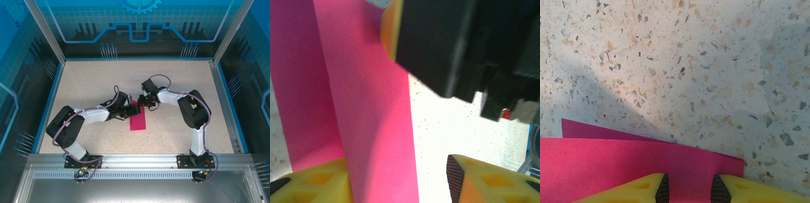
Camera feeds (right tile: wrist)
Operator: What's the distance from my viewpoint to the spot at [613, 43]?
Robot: 10.3 cm
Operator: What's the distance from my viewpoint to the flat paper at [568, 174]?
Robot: 12.1 cm
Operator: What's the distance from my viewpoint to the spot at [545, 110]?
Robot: 13.2 cm
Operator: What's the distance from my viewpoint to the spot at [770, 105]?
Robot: 7.8 cm
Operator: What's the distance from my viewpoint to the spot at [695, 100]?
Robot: 9.0 cm
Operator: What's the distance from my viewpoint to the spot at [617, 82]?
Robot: 10.6 cm
